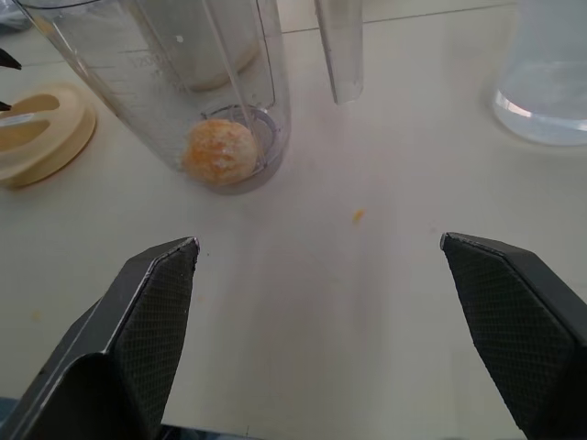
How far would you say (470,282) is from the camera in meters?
0.09

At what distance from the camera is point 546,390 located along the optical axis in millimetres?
61

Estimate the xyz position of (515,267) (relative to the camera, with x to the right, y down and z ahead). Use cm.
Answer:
(4.4, 0.9, 7.0)

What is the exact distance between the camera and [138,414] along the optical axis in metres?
0.06

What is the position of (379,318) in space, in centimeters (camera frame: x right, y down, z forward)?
(4.8, 5.3, 19.3)

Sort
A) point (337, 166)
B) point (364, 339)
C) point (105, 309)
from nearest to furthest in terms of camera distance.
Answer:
point (105, 309), point (364, 339), point (337, 166)

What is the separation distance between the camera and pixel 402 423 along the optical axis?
0.536 feet

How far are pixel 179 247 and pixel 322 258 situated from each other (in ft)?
0.47

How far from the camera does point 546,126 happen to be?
247 millimetres

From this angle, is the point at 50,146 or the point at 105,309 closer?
the point at 105,309

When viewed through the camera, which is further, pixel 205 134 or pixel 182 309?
pixel 205 134

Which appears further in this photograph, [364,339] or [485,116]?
[485,116]

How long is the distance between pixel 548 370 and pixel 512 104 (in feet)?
0.85

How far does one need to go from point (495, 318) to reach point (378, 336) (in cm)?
12.0

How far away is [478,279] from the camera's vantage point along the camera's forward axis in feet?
0.27

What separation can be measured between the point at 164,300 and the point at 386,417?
13.9cm

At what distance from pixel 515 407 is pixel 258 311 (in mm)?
156

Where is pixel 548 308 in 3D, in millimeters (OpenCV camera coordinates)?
(44, 15, 61)

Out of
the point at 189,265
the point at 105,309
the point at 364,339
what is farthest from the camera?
the point at 364,339

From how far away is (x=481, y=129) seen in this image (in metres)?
0.26

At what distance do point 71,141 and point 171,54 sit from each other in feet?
0.74

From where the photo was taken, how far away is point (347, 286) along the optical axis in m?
0.21

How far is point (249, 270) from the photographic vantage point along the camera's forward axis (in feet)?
0.75
